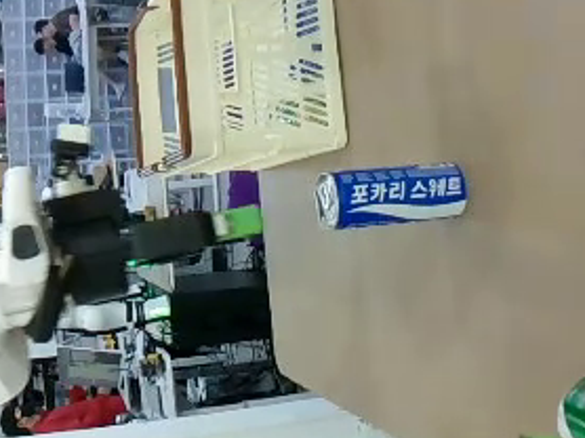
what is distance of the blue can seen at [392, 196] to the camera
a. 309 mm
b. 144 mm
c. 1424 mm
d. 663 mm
d

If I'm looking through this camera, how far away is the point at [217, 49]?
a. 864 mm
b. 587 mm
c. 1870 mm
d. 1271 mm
a

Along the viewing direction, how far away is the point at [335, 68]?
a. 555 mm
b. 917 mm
b

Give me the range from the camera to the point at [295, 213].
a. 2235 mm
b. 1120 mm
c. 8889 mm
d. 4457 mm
b

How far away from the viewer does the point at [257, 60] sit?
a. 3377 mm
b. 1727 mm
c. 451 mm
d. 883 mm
d

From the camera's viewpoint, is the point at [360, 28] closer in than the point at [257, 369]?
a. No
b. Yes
b

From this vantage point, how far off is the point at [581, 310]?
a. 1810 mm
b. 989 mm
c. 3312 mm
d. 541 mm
d

